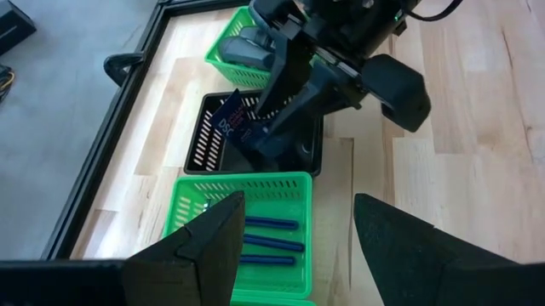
### how far till the fingertips are even with the black basket at (205, 140)
[a] 29 inches
[b] 9 inches
[c] 5 inches
[d] 17 inches
[b]

### How far forward must the end effector still travel before its fingertips come level with the dark blue packet at (232, 123)?
[a] 8 inches
[b] 4 inches
[c] 1 inch
[d] 2 inches
[a]

### how much to nudge the hand left or right for the black basket at (205, 140)
[a] right 4 inches
[b] left 4 inches
[b]

### Looking at the image, how far left or right of the fingertips is the dark blue packet at (232, 123)?
[a] left 2 inches
[b] right 2 inches
[a]

